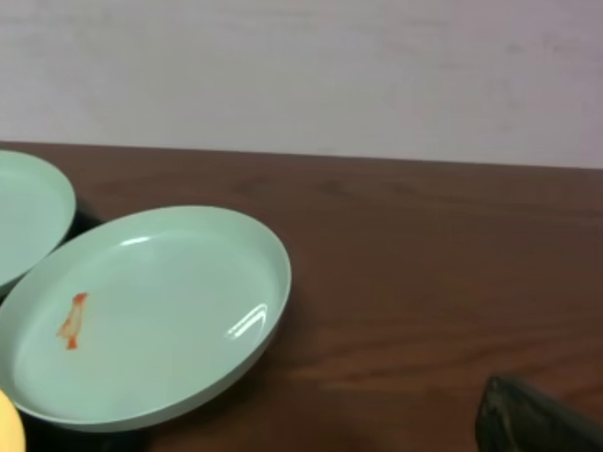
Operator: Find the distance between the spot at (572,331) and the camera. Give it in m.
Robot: 0.403 m
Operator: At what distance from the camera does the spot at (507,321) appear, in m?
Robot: 0.404 m
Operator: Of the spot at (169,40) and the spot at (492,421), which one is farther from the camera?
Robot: the spot at (169,40)
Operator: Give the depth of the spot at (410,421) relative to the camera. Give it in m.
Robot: 0.313 m
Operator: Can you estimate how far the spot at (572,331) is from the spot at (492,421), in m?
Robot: 0.342 m
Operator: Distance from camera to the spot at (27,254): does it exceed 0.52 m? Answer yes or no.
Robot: no
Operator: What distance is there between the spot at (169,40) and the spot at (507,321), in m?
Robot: 0.401 m
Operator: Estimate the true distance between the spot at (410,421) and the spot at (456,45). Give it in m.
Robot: 0.408 m
